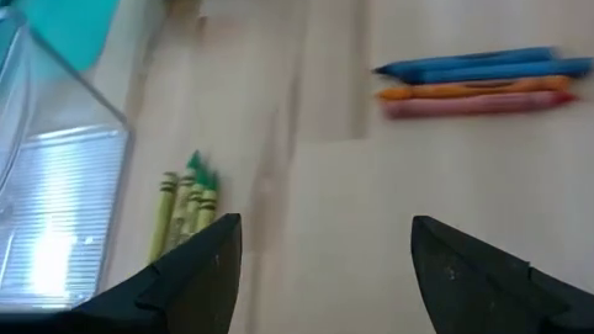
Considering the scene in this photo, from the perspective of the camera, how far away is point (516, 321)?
0.215 feet

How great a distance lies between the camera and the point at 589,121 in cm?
18.9

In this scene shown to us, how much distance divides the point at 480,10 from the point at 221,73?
166 mm

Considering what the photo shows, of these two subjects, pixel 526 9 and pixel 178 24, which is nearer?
pixel 526 9

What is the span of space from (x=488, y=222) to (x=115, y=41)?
30.5 centimetres

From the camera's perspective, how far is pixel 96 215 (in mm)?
262

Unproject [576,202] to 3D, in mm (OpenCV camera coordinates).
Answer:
(125, 16, 178)

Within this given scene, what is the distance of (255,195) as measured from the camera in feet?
0.757

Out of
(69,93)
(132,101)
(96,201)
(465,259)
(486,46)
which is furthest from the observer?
(69,93)

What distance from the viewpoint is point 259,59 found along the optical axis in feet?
0.879

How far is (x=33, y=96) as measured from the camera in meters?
0.331

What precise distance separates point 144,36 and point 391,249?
0.826 ft

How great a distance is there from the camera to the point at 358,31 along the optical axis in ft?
0.824

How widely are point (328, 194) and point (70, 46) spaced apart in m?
0.272

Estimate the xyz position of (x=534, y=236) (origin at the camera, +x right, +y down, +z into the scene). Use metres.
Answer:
(0.106, 0.031, 0.179)

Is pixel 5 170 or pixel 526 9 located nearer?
pixel 526 9

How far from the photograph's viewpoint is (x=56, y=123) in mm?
309

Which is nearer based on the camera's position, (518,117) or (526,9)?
(518,117)

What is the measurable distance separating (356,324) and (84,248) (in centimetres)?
17.9

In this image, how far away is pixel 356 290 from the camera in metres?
0.194

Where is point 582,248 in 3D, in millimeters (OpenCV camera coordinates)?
(122, 35, 172)

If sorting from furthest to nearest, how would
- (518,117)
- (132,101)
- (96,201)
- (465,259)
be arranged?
(132,101) > (96,201) > (518,117) > (465,259)

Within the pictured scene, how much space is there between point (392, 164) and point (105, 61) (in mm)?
247
